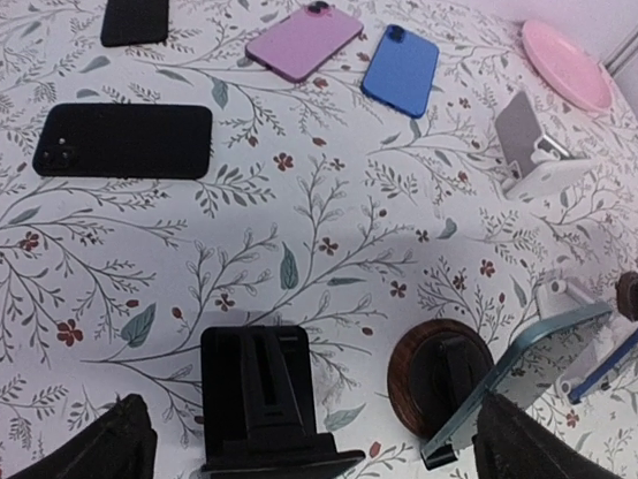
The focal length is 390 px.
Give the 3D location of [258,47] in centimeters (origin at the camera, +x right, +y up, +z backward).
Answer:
(-5.9, 18.8, -35.2)

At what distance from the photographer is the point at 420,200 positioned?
13.14 inches

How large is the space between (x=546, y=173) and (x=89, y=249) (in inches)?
15.04

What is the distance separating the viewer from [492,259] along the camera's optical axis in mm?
329

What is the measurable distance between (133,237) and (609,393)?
0.460m

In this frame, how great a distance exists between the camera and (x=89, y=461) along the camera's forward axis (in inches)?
2.45

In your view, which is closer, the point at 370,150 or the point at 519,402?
the point at 519,402

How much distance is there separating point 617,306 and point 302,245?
36.4 cm

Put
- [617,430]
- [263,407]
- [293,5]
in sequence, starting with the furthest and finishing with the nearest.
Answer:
[293,5] > [617,430] > [263,407]

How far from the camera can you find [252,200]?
292 mm

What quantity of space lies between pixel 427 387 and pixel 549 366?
0.316ft

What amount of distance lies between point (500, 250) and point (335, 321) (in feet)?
0.571

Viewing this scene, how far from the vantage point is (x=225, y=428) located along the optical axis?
21.1 centimetres

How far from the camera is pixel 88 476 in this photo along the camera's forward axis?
6.1 centimetres

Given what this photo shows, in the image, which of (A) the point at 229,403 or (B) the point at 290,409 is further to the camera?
(A) the point at 229,403

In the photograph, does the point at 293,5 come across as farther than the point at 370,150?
Yes

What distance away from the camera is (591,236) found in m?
0.383

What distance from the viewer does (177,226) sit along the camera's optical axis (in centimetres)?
26.9

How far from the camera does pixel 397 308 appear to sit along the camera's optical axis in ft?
0.943

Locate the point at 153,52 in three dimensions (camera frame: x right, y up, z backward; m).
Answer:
(-0.160, 0.180, -0.328)

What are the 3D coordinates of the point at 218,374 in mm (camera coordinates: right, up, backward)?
(-60, -82, -223)

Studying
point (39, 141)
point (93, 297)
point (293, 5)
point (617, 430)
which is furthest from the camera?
point (293, 5)

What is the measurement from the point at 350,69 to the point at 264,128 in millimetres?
128
